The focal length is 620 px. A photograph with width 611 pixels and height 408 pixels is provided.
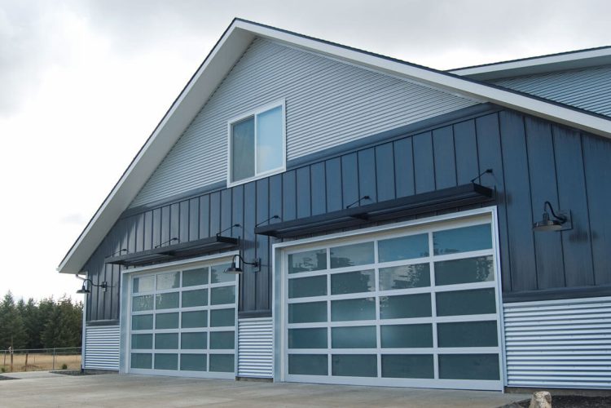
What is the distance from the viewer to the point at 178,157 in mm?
14961

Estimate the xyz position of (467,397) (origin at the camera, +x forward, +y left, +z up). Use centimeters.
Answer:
(793, -206, -247)

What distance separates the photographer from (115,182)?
617 inches

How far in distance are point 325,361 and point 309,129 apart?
4.30 metres

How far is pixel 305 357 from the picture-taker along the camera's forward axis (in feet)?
36.8

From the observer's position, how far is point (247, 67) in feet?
44.8

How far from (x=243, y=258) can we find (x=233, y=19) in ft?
16.7

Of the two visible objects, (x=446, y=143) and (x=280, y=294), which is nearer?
(x=446, y=143)

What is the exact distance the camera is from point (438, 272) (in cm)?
939

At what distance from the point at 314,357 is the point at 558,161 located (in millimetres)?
5359

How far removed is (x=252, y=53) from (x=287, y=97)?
1.81m

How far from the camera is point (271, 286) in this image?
1177 centimetres

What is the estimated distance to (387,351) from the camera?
9852 millimetres

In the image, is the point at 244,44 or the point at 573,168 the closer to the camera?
the point at 573,168

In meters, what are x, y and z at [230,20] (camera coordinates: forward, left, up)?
(13.41, 1.63, 3.95)

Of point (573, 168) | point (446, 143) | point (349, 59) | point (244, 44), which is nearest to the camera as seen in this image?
point (573, 168)

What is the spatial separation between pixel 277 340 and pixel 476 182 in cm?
487

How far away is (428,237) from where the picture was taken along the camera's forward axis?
963 cm

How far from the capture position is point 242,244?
12.6 metres

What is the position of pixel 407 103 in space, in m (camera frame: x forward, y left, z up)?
(10.28, -1.69, 1.66)

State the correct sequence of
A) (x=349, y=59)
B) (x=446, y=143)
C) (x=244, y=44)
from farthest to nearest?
(x=244, y=44) → (x=349, y=59) → (x=446, y=143)

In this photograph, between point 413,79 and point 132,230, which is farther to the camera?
point 132,230

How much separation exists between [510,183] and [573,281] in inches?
62.2
